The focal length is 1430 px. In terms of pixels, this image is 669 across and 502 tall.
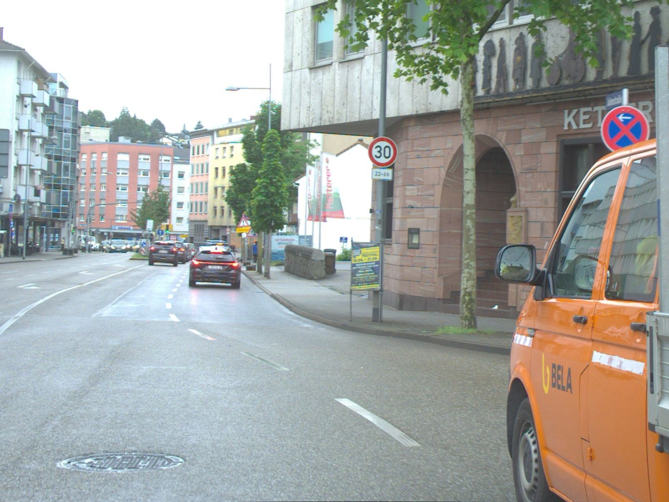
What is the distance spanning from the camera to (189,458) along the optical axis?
31.2 feet

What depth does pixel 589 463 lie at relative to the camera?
616 centimetres

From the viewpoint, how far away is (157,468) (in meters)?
9.14

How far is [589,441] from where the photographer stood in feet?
20.5

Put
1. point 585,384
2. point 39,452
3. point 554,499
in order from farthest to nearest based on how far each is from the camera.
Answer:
1. point 39,452
2. point 554,499
3. point 585,384

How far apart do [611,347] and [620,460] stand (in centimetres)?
48

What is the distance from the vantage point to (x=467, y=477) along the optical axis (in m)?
8.80

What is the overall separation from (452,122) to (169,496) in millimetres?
24593

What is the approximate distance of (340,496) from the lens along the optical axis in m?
8.20

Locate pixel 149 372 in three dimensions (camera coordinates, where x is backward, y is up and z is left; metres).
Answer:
(-15.54, -1.31, 2.00)

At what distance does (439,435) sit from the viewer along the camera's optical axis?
34.5ft

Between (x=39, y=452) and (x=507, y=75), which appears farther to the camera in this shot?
(x=507, y=75)

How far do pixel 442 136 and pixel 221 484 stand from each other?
79.9ft

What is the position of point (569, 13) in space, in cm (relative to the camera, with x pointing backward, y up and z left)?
(-2288, 377, -377)

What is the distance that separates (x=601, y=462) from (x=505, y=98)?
24.2 meters

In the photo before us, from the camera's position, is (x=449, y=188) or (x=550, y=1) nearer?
(x=550, y=1)

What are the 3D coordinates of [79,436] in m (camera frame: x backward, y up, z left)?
(-10.70, -1.38, 1.90)

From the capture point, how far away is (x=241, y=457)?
953cm

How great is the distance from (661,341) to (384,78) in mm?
29603

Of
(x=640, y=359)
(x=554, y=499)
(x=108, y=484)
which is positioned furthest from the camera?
(x=108, y=484)

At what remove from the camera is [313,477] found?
8.74 meters

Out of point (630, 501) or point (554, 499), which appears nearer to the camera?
point (630, 501)

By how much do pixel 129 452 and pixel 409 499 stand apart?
2332 millimetres
